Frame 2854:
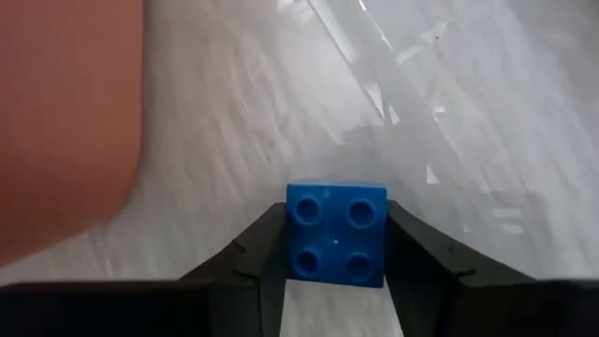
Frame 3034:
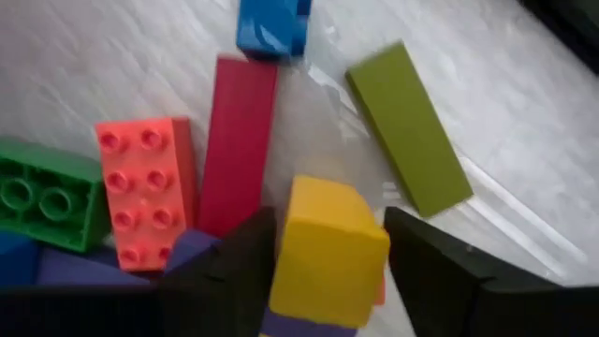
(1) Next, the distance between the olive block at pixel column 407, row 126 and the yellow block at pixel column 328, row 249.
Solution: 7 cm
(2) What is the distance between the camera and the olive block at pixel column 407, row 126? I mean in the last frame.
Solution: 12 cm
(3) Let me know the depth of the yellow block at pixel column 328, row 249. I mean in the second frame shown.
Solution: 8 cm
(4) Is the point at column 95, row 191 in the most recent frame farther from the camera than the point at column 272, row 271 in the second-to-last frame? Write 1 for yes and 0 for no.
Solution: 1
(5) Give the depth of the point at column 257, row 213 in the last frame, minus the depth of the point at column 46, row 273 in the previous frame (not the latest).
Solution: -5 cm
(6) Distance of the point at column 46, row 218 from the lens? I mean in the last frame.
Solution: 13 cm
